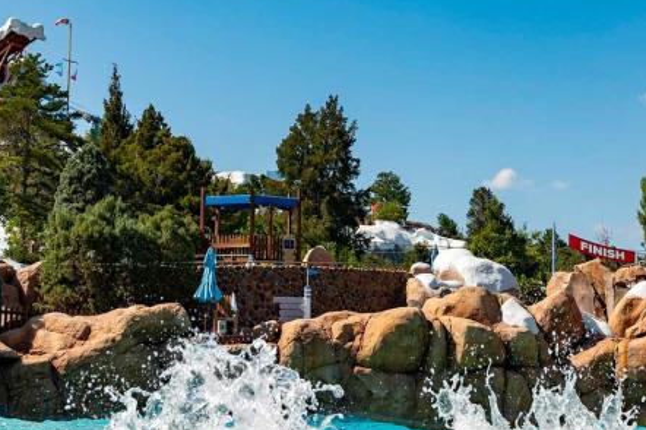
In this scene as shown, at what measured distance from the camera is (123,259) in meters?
23.4

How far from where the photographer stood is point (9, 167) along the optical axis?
36.4 metres

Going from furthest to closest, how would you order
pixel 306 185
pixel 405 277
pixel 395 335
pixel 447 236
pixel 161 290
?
pixel 447 236 > pixel 306 185 > pixel 405 277 > pixel 161 290 > pixel 395 335

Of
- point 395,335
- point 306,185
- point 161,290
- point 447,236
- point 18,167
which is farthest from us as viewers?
point 447,236

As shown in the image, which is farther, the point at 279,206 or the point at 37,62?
the point at 37,62

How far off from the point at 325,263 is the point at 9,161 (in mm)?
14287

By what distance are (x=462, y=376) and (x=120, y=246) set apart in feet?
33.0

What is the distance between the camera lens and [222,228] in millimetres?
43517

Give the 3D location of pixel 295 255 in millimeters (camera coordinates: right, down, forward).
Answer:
(-822, 1247, 30655)

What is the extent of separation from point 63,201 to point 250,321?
8.08 m

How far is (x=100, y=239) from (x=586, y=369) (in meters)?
11.6

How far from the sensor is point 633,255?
3134 centimetres

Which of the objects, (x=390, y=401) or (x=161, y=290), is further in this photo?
(x=161, y=290)

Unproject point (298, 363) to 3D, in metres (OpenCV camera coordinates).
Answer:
(-0.39, 2.45, 16.35)

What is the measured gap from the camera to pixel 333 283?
27.3m

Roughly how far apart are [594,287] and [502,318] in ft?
28.0

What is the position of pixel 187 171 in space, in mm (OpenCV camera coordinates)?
(-5676, -1813, 42018)

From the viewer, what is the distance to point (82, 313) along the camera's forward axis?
23017 millimetres

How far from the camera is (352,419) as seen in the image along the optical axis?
16.4 m

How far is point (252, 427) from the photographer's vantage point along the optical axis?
648 cm

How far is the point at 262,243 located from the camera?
30.3 m

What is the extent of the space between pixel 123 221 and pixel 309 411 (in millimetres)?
8827

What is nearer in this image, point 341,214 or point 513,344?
point 513,344
